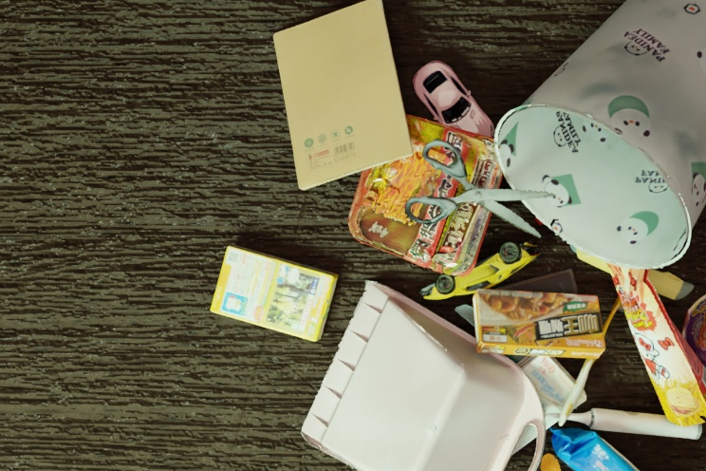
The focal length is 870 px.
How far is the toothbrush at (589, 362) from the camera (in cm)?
105.4
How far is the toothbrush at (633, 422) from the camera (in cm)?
106.0
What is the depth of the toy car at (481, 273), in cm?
105.6
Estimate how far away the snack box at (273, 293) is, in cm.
108.7
